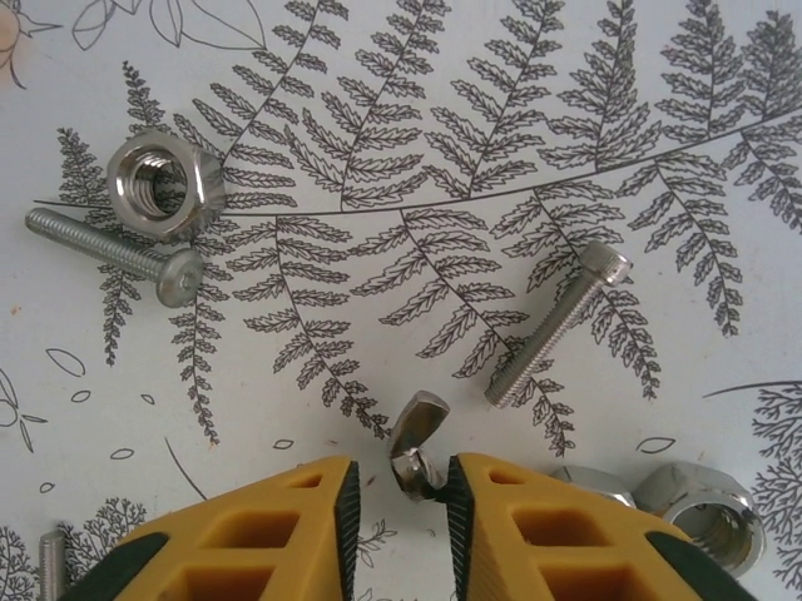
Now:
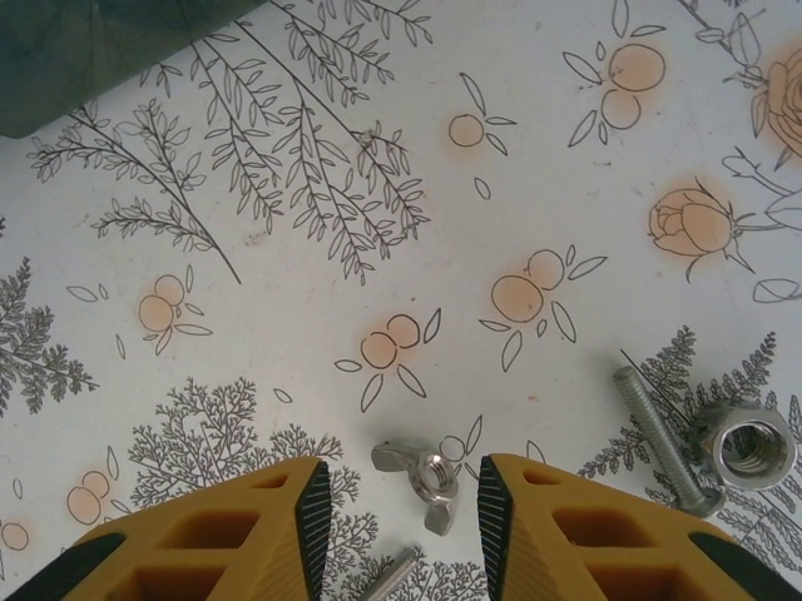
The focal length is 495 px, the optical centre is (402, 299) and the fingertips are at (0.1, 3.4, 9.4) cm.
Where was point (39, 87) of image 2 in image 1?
out of view
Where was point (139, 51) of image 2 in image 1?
out of view
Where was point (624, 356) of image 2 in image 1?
[35, 202]
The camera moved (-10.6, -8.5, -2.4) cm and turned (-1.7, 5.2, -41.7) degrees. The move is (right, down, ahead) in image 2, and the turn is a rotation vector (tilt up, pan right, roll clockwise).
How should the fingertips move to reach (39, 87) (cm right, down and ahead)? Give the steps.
In image 1: out of view, so can't triangulate
Depth ≈ 12.0 cm
Right of the camera = (x - centre x) × depth / focal length = (39 - 402) × 12.0 / 495 = -8.8 cm
Down from the camera = (y - centre y) × depth / focal length = (87 - 299) × 12.0 / 495 = -5.1 cm
Offset = (right, down, depth) - fingertips = (-8.8, -5.1, 12.0) - (0.1, 3.4, 9.4) = (-8.9, -8.5, 2.6) cm
If I closed now, would that point be between the fingertips? no
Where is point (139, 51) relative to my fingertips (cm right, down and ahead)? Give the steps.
In image 1: out of view, so can't triangulate
Depth ≈ 11.8 cm
Right of the camera = (x - centre x) × depth / focal length = (139 - 402) × 11.8 / 495 = -6.3 cm
Down from the camera = (y - centre y) × depth / focal length = (51 - 299) × 11.8 / 495 = -5.9 cm
Offset = (right, down, depth) - fingertips = (-6.3, -5.9, 11.8) - (0.1, 3.4, 9.4) = (-6.4, -9.3, 2.4) cm
If I closed now, would that point be between the fingertips? no
